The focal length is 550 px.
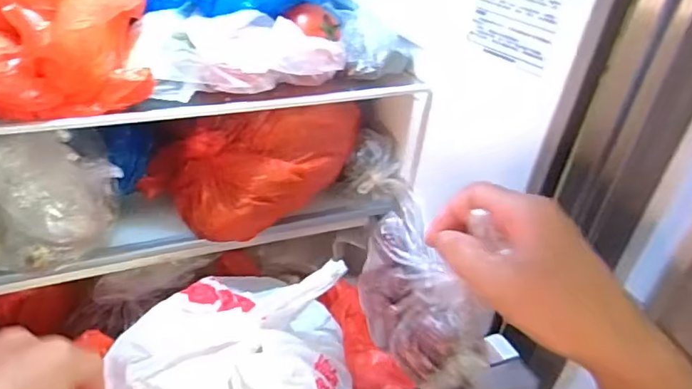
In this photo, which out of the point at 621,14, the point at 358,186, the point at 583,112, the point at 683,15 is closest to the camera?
the point at 683,15

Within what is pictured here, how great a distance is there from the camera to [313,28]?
1.611ft

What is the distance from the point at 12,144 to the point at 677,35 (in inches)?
18.81

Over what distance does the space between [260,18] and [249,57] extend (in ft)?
0.112

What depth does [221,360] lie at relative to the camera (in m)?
0.416

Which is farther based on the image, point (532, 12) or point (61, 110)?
point (532, 12)

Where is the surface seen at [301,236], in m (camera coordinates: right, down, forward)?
(-0.051, 0.046, 0.610)

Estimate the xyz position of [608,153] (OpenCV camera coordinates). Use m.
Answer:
(0.187, -0.030, 0.424)

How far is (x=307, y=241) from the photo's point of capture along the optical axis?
621mm

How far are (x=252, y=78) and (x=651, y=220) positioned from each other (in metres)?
0.312

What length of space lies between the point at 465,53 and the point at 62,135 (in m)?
0.371

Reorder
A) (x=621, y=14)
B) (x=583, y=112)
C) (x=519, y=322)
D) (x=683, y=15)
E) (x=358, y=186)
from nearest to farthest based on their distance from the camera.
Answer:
1. (x=519, y=322)
2. (x=683, y=15)
3. (x=621, y=14)
4. (x=583, y=112)
5. (x=358, y=186)

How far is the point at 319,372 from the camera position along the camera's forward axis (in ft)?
1.498

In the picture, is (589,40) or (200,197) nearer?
(589,40)

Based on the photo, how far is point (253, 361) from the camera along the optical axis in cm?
42.5

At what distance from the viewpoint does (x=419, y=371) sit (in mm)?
342

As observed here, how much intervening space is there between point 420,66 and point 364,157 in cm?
10.6

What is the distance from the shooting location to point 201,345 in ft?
1.361

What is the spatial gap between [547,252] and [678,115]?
0.146 metres

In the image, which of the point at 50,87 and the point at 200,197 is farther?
the point at 200,197

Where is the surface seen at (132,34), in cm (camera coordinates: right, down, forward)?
(-17.7, -13.2, 43.8)

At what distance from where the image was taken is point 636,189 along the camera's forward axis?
40.9cm

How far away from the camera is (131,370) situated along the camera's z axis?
1.248 ft
